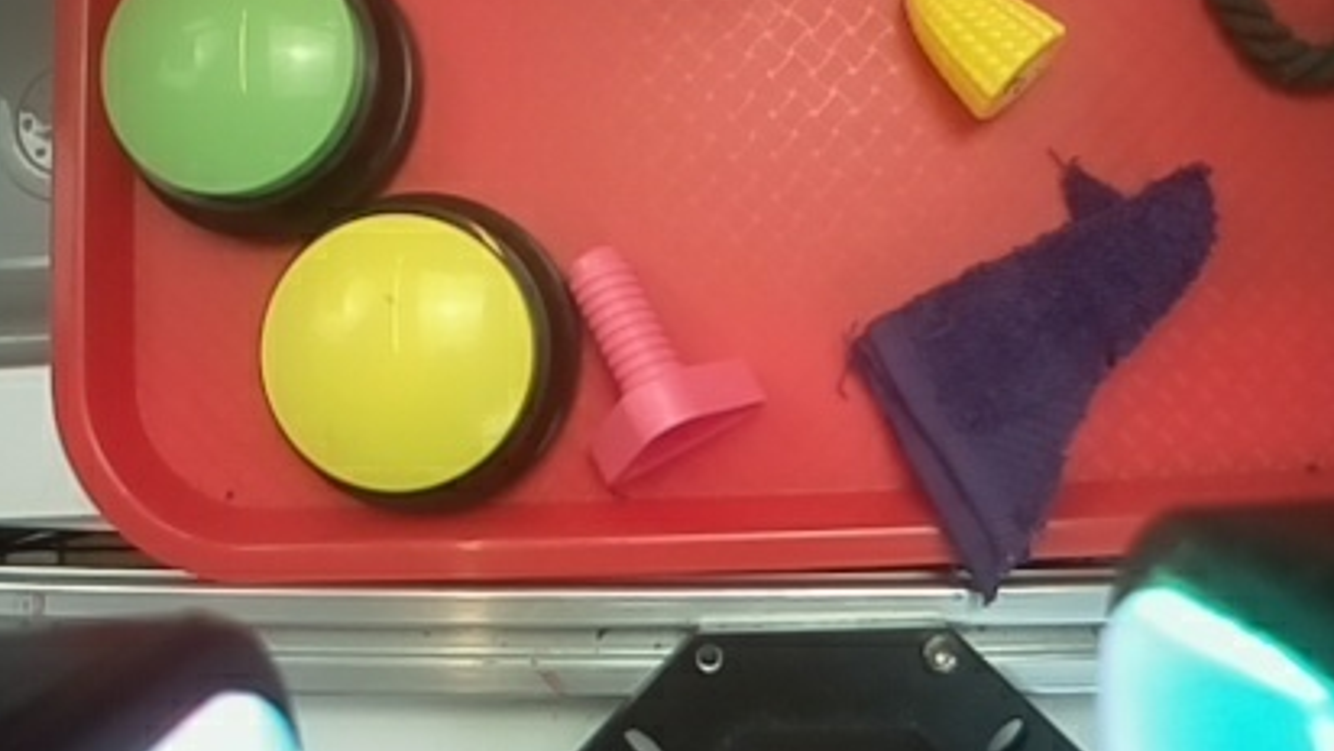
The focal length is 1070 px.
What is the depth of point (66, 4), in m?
0.294
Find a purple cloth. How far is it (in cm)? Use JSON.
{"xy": [1044, 354], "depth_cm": 28.1}
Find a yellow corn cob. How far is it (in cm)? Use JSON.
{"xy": [985, 37], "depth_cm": 27.2}
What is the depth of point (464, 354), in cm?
26.9
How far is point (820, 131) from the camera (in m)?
0.298
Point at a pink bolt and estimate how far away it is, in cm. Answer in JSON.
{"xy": [655, 380], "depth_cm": 26.1}
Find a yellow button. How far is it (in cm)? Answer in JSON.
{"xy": [399, 354], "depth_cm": 26.8}
